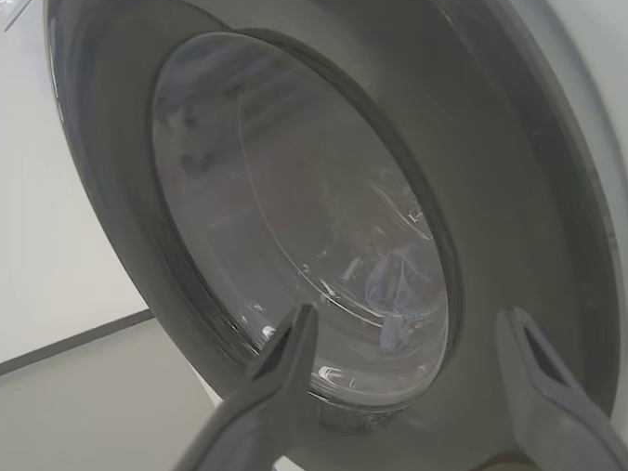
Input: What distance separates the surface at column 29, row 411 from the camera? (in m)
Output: Around 1.408 m
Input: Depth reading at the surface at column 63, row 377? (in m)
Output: Around 1.555 m
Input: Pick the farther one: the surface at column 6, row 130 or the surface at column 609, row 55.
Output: The surface at column 6, row 130
